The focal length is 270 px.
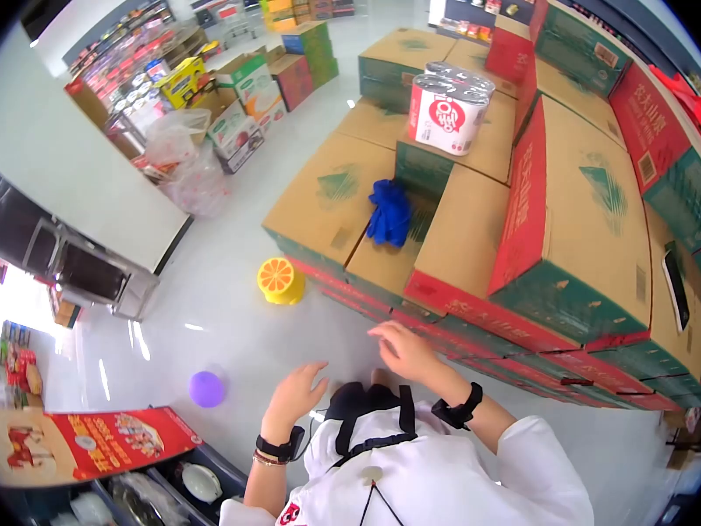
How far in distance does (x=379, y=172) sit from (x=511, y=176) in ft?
1.186

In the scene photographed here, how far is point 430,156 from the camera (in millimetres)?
552

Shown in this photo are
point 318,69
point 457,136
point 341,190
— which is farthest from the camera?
point 318,69

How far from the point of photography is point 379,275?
63.4 cm

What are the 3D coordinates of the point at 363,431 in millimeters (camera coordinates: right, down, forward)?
(26, 332, 456)

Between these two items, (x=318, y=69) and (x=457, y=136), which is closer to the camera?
(x=457, y=136)

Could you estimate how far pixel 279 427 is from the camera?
37.0 centimetres

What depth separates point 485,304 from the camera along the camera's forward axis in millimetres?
440

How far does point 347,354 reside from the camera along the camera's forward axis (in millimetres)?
1319

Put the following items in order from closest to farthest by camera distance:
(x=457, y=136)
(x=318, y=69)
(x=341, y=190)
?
(x=457, y=136) < (x=341, y=190) < (x=318, y=69)

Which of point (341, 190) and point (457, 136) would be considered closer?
point (457, 136)

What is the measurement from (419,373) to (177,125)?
1.961 metres

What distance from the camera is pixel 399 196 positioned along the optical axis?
0.633 meters

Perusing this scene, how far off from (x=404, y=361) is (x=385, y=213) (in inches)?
13.53

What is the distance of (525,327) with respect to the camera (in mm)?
430

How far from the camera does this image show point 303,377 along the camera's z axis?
453 millimetres

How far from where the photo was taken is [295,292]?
143.3 cm

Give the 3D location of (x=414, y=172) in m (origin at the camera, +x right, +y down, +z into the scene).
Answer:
(0.157, -0.222, 0.625)

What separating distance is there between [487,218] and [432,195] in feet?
0.690

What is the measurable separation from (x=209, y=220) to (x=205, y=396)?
121.3 centimetres

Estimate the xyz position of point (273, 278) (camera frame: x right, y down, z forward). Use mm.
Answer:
(-409, 80, 1396)

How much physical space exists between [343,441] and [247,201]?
6.292 feet
